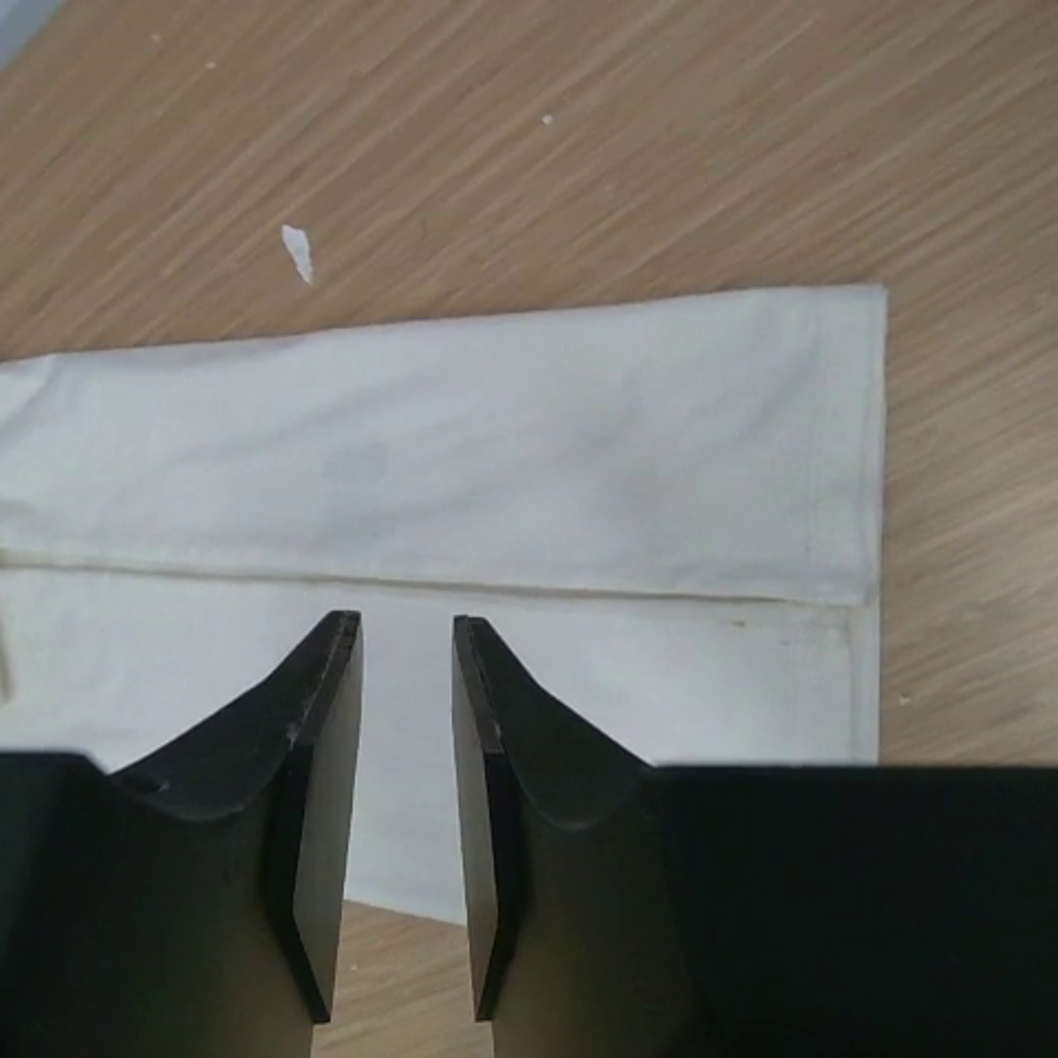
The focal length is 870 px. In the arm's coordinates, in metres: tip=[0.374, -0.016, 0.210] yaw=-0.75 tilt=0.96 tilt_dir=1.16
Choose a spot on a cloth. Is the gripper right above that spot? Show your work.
Cloth: at (642, 486)
Spot straight below the gripper: (629, 583)
Error right in the image: about 0.005 m
Error up in the image: about 0.036 m
Image right, in the arm's axes = (cos(yaw), sin(yaw)) = (cos(-0.75), sin(-0.75)) = (0.732, -0.682)
Image up, in the arm's axes = (-sin(yaw), cos(yaw)) = (0.682, 0.732)
Move = error right * image right + error up * image up = 0.005 * (0.732, -0.682) + 0.036 * (0.682, 0.732) = (0.028, 0.023) m
Target = tip + move = (0.374, -0.016) + (0.028, 0.023) = (0.402, 0.007) m
Distance to move = sqrt(0.028^2 + 0.023^2) = 0.036 m
Lined up (within 0.02 m)? 0.036 >= 0.02, so no
